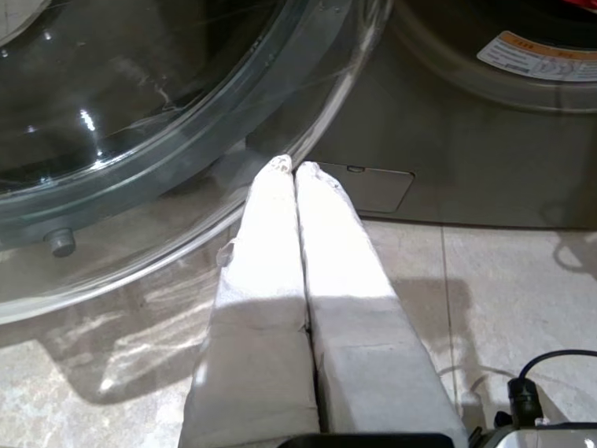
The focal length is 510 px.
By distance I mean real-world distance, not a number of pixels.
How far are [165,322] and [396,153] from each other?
395 mm

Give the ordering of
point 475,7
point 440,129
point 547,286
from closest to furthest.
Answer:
point 475,7 < point 440,129 < point 547,286

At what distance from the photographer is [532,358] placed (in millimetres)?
756

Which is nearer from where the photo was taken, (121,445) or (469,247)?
(121,445)

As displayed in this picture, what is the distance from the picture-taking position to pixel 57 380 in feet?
2.203

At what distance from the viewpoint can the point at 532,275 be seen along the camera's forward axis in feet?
2.688

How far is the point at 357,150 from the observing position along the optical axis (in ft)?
2.194

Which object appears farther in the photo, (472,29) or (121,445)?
(121,445)

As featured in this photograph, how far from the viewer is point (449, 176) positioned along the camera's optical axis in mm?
715

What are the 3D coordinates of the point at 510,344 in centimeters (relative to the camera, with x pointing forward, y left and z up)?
(76.3, -29.5, -16.9)

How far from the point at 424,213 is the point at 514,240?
0.527 feet

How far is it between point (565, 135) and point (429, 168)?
158mm

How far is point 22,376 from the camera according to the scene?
2.198ft

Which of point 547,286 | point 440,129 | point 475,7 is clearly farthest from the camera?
point 547,286

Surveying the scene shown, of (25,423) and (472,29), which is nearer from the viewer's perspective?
(472,29)

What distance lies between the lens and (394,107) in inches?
23.57

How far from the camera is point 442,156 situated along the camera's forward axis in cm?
67.3

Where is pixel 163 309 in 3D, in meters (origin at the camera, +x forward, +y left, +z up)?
(0.734, 0.199, -0.124)

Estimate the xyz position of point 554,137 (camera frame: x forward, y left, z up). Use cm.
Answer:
(64.1, -30.0, 10.4)

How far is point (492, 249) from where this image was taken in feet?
2.734

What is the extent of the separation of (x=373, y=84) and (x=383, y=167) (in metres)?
0.154

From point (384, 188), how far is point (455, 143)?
0.126 meters

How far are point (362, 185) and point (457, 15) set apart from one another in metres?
0.269
